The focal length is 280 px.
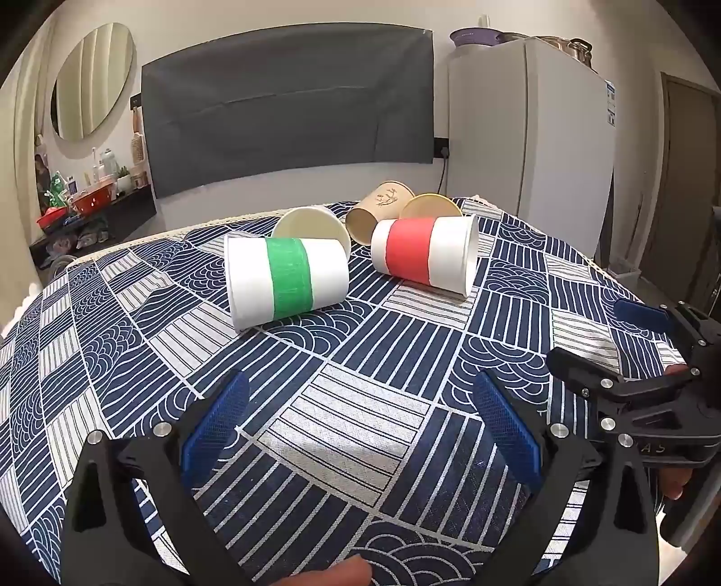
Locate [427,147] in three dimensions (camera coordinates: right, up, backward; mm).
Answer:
(276, 592, -987)

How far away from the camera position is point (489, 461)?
11.6 centimetres

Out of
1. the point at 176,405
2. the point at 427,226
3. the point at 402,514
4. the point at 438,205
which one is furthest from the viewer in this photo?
the point at 438,205

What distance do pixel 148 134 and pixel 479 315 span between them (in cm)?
124.4

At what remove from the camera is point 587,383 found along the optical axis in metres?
0.096

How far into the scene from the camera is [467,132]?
842 mm

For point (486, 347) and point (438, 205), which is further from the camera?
point (438, 205)

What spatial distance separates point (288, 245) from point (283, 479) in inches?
6.04

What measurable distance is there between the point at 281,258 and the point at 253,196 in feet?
3.045

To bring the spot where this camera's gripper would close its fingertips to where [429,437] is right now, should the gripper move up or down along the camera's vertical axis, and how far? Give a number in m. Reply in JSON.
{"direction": "down", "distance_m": 0.043}

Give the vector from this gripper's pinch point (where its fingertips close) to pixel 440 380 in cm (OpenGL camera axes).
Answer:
(5.2, -2.0, -3.5)

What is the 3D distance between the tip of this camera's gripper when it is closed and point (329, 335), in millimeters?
78

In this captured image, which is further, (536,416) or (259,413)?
(259,413)

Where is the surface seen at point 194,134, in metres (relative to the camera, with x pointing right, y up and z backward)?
(-0.618, 0.603, -0.782)

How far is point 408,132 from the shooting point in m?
0.942

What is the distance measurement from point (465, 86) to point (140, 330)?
114.5cm

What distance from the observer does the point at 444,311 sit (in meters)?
0.226

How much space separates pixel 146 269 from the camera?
0.312m

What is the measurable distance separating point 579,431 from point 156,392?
285 mm

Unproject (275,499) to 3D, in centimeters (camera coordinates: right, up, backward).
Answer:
(-4.0, -10.0, -10.3)

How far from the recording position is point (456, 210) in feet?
0.907

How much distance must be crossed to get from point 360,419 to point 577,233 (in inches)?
38.45

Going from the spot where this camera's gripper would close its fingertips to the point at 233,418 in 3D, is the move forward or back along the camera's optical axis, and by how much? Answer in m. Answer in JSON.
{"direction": "back", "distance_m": 0.038}

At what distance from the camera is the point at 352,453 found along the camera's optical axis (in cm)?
12.7

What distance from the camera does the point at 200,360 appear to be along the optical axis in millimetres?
179

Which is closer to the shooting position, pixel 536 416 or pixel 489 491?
pixel 536 416

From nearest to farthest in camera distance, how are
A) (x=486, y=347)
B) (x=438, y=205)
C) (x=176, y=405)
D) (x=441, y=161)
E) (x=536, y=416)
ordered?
1. (x=536, y=416)
2. (x=176, y=405)
3. (x=486, y=347)
4. (x=438, y=205)
5. (x=441, y=161)
